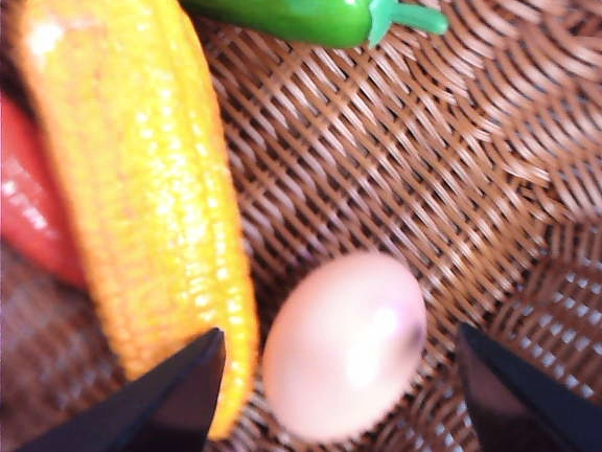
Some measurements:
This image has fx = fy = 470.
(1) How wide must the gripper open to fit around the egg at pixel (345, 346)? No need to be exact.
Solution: Around 4 cm, I'd say.
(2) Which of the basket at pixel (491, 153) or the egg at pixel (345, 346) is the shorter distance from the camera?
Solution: The egg is closer.
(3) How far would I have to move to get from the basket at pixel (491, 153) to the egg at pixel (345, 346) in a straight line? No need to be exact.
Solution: Somewhere around 9 cm.
